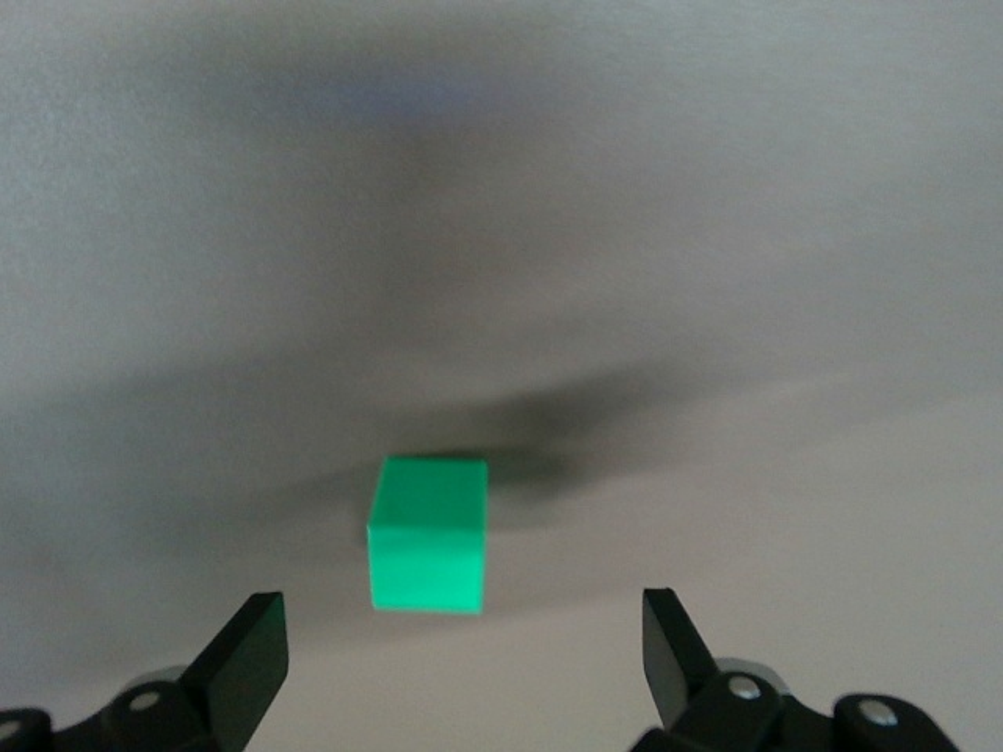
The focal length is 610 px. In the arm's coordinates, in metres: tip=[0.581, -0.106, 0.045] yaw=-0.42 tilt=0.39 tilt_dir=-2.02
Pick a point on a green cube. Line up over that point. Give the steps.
Green cube: pixel (430, 508)
Where the gripper would land: (471, 508)
Offset right in the image ≈ -0.013 m
Offset up in the image ≈ -0.001 m
Image right, in the arm's axes = (cos(yaw), sin(yaw)) = (cos(-0.42), sin(-0.42)) = (0.913, -0.408)
Image up, in the arm's axes = (-sin(yaw), cos(yaw)) = (0.408, 0.913)
Move = offset right × image right + offset up × image up = -0.013 × (0.913, -0.408) + (-0.001) × (0.408, 0.913) = (-0.012, 0.004) m
New position = tip + move = (0.581, -0.106) + (-0.012, 0.004) = (0.569, -0.102) m
Distance to move = √((-0.012)² + 0.004²) = 0.013 m
Lined up before moving (within 0.02 m)? 0.013 < 0.02, so yes
